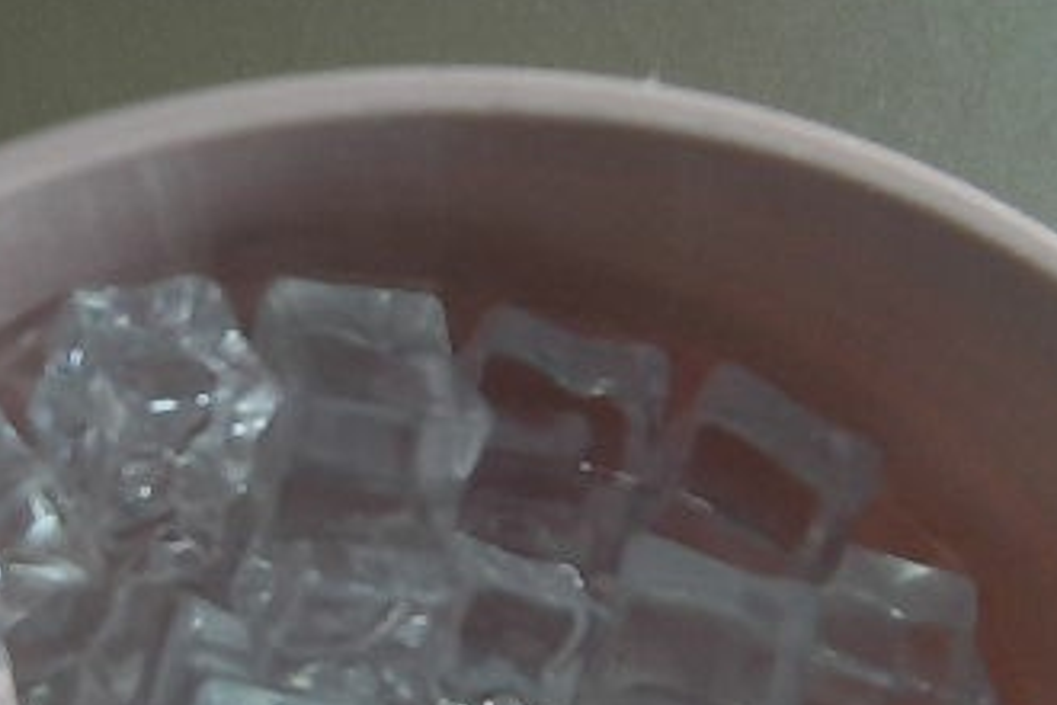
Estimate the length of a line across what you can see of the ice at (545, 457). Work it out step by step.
Actual size ≈ 2.5 cm
Edges: (524, 551), (575, 333)
Size in pixels = √((575 - 524)² + (551 - 333)²) = 224 px
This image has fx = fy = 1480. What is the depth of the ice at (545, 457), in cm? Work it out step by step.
Distance = focal length × actual size / size in pixels = 1480 × 2.5 / 224 = 16.5 cm
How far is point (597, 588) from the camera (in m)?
0.17
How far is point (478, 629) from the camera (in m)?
0.17
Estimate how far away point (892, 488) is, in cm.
17.3
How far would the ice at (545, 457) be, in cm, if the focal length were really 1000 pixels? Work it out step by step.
Distance = focal length × actual size / size in pixels = 1000 × 2.5 / 224 = 11.2 cm
